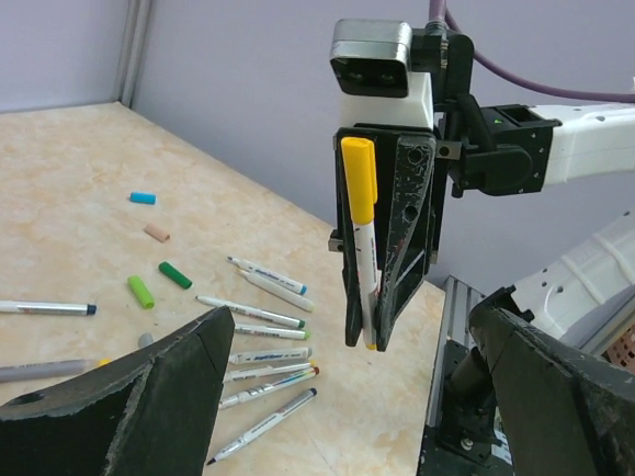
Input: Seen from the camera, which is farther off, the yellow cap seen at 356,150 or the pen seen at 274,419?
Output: the pen
